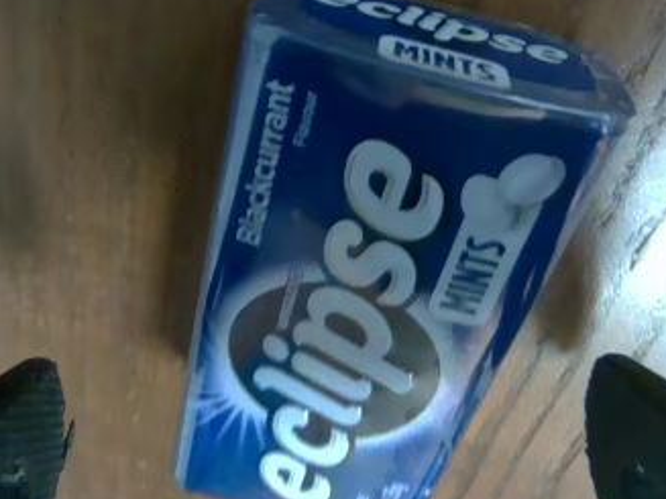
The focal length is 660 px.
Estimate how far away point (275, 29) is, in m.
0.063
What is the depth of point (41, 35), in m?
0.092
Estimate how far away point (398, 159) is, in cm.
6.6
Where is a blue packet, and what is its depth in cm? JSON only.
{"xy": [428, 121], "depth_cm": 6.4}
